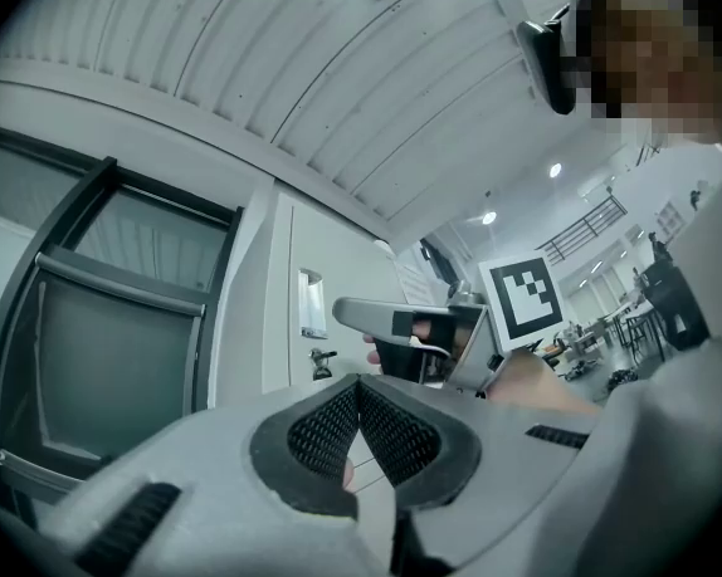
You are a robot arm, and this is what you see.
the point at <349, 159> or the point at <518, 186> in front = point at <349, 159>
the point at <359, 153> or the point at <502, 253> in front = point at <359, 153>
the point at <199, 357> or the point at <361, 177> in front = point at <199, 357>
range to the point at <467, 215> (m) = 4.29
